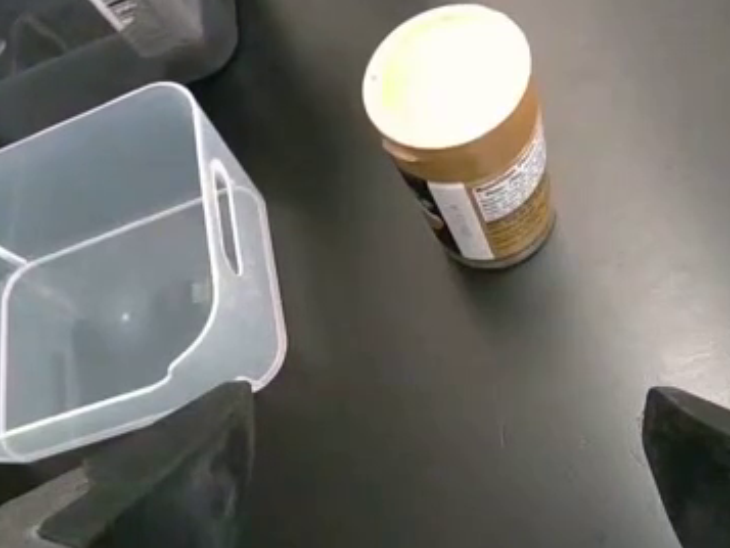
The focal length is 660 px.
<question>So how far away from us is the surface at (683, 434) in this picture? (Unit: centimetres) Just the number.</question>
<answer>9.0</answer>
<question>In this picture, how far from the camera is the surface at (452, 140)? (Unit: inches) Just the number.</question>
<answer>8.7</answer>
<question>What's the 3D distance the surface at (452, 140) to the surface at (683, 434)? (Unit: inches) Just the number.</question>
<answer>5.8</answer>
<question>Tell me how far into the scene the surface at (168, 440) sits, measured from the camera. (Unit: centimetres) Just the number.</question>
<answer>8.2</answer>
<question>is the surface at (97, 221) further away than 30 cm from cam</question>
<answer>Yes</answer>
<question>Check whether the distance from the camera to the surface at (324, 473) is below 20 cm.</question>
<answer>No</answer>
